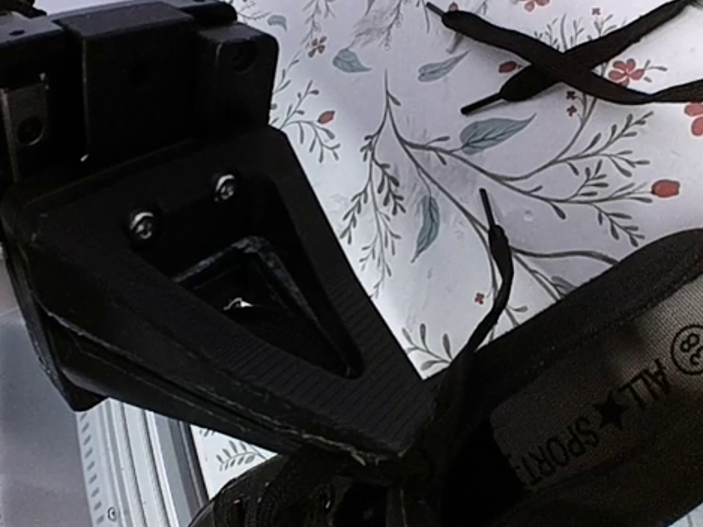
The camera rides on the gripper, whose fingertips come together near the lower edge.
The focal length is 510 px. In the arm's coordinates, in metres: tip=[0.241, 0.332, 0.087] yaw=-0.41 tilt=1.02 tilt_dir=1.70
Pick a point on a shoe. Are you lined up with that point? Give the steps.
Shoe: pixel (601, 419)
Where the gripper would land if it went straight down: (355, 501)
Offset right in the image ≈ 0.035 m
Offset up in the image ≈ 0.013 m
Image right, in the arm's axes = (cos(yaw), sin(yaw)) = (cos(-0.41), sin(-0.41)) = (0.917, -0.399)
Image up, in the arm's axes = (-sin(yaw), cos(yaw)) = (0.399, 0.917)
Move = offset right * image right + offset up * image up = 0.035 * (0.917, -0.399) + 0.013 * (0.399, 0.917) = (0.037, -0.002) m
Target = tip + move = (0.241, 0.332) + (0.037, -0.002) = (0.278, 0.330) m
Length of the move = sqrt(0.037^2 + (-0.002)^2) = 0.037 m
Lined up (within 0.02 m)? 0.037 >= 0.02, so no
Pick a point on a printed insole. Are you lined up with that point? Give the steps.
Printed insole: pixel (618, 389)
Where the gripper would land if it went straight down: (355, 501)
Offset right in the image ≈ 0.041 m
Offset up in the image ≈ 0.020 m
Image right, in the arm's axes = (cos(yaw), sin(yaw)) = (cos(-0.41), sin(-0.41)) = (0.917, -0.399)
Image up, in the arm's axes = (-sin(yaw), cos(yaw)) = (0.399, 0.917)
Move = offset right * image right + offset up * image up = 0.041 * (0.917, -0.399) + 0.020 * (0.399, 0.917) = (0.046, 0.002) m
Target = tip + move = (0.241, 0.332) + (0.046, 0.002) = (0.287, 0.334) m
Length of the move = sqrt(0.046^2 + 0.002^2) = 0.046 m
Lined up (within 0.02 m)? 0.046 >= 0.02, so no
